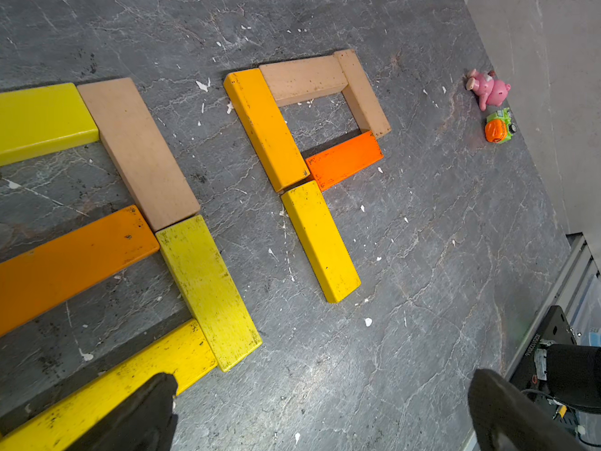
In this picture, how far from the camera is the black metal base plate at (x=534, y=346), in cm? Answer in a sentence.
In camera coordinates, the black metal base plate at (x=534, y=346) has a depth of 36.8 centimetres.
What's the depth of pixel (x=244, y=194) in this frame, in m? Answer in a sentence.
Pixel (x=244, y=194) has a depth from the camera of 0.234 metres.
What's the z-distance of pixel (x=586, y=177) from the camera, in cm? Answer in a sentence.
The depth of pixel (x=586, y=177) is 50.6 centimetres.
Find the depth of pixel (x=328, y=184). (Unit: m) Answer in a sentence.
In camera coordinates, pixel (x=328, y=184) has a depth of 0.258 metres.
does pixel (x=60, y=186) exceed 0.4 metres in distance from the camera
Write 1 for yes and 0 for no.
0
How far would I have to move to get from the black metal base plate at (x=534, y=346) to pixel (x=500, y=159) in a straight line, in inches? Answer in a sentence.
The straight-line distance between the black metal base plate at (x=534, y=346) and pixel (x=500, y=159) is 9.9 inches.
